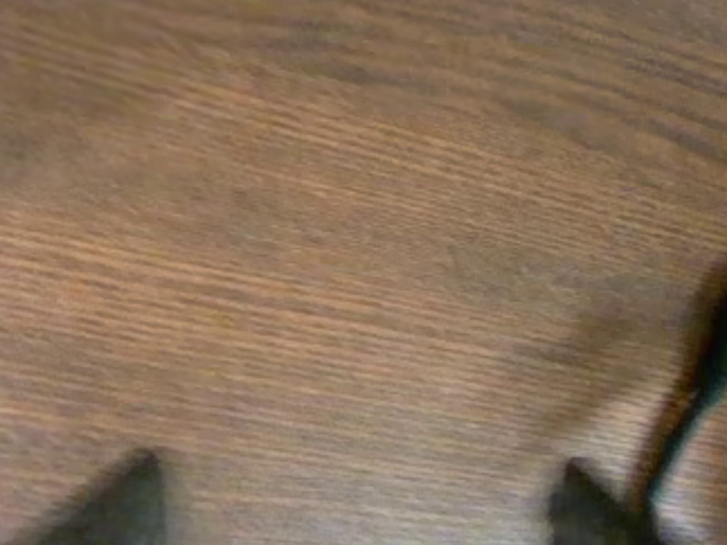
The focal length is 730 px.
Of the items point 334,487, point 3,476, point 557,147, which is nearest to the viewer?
point 3,476

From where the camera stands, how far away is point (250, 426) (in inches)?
7.34

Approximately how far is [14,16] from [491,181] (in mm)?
131

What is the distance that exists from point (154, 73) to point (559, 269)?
0.407 ft

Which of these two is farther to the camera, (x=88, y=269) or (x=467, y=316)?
(x=467, y=316)

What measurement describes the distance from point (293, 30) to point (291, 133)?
0.028m

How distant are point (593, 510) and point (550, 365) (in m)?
0.128

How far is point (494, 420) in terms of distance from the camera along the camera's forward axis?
0.672ft

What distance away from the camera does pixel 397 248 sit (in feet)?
0.654

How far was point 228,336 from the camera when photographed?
18.6 cm

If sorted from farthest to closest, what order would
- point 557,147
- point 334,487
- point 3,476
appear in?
point 557,147
point 334,487
point 3,476

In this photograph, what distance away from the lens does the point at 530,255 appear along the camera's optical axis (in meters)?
0.210

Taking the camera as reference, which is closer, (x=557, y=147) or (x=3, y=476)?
(x=3, y=476)

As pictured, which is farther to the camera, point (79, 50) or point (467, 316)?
point (467, 316)

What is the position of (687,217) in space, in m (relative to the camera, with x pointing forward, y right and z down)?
(0.226, 0.101, -0.017)

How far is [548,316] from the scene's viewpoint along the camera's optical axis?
0.691 feet

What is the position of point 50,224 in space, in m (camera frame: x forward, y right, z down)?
(0.175, -0.075, -0.012)

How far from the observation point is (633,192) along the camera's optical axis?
22.1 centimetres

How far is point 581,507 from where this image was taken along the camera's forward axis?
8.9 cm

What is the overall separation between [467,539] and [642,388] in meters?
0.069

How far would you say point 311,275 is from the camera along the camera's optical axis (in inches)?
7.58

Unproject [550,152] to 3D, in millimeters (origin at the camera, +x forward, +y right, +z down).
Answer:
(213, 55, -36)

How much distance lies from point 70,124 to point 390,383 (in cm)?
10.4
